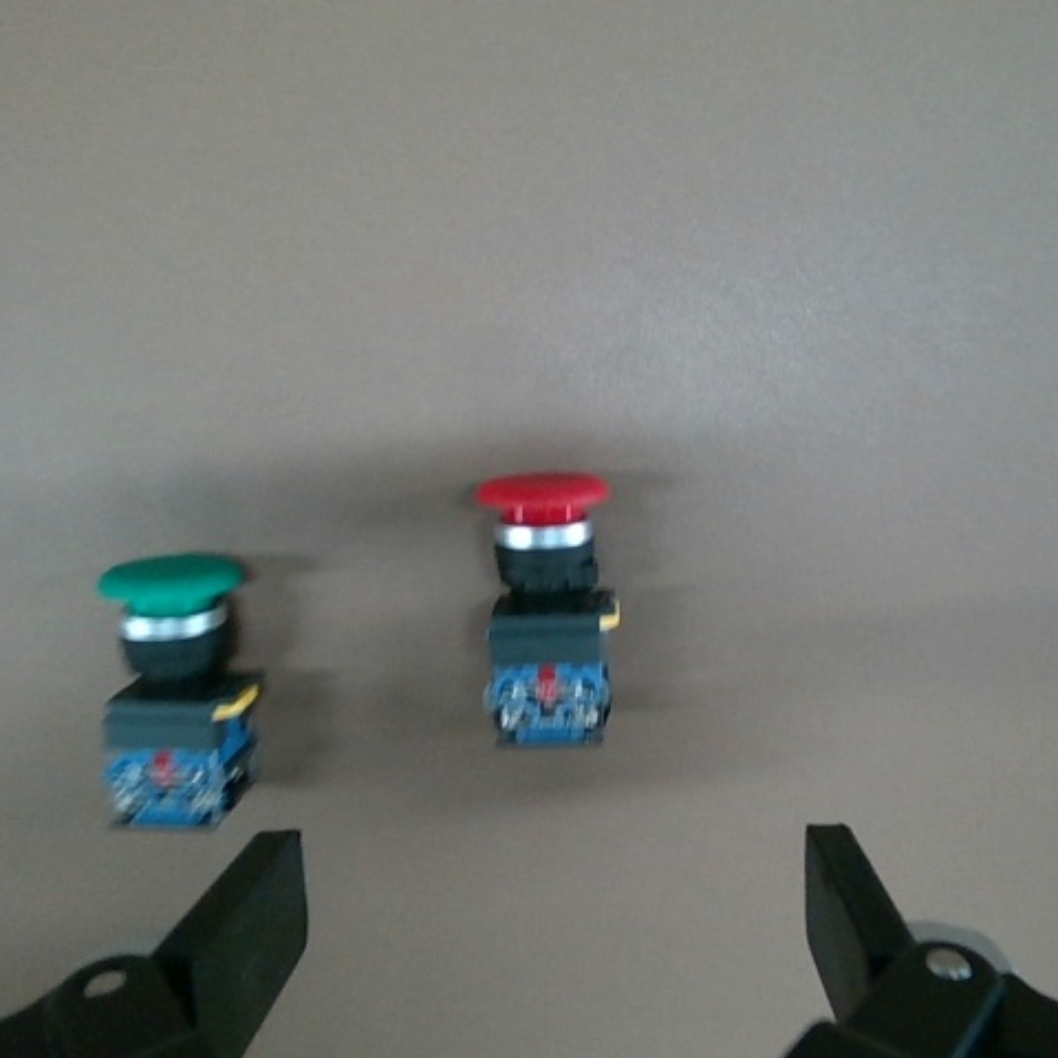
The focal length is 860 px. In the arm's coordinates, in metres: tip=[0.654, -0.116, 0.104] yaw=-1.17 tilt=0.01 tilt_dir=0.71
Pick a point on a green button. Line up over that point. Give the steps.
Green button: at (177, 686)
Where the gripper would land: (573, 697)
Gap right in the image ≈ -0.122 m
Gap up in the image ≈ 0.005 m
Image right, in the arm's axes = (cos(yaw), sin(yaw)) = (cos(-1.17), sin(-1.17)) = (0.390, -0.921)
Image up, in the arm's axes = (-sin(yaw), cos(yaw)) = (0.921, 0.390)
Move = gap right × image right + gap up × image up = -0.122 × (0.390, -0.921) + 0.005 × (0.921, 0.390) = (-0.043, 0.114) m
New position = tip + move = (0.654, -0.116) + (-0.043, 0.114) = (0.611, -0.002) m
Length of the move = √((-0.043)² + 0.114²) = 0.122 m
Lined up before moving (within 0.02 m)? 0.122 ≥ 0.02, so no
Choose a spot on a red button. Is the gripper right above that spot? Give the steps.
Red button: at (547, 627)
Where the gripper would land: (573, 697)
Gap right in the image ≈ -0.007 m
Gap up in the image ≈ 0.022 m
Image right, in the arm's axes = (cos(yaw), sin(yaw)) = (cos(-1.17), sin(-1.17)) = (0.390, -0.921)
Image up, in the arm's axes = (-sin(yaw), cos(yaw)) = (0.921, 0.390)
Move = gap right × image right + gap up × image up = -0.007 × (0.390, -0.921) + 0.022 × (0.921, 0.390) = (0.018, 0.015) m
New position = tip + move = (0.654, -0.116) + (0.018, 0.015) = (0.672, -0.101) m
Length of the move = √(0.018² + 0.015²) = 0.023 m
Lined up (within 0.02 m)? 0.023 ≥ 0.02, so no
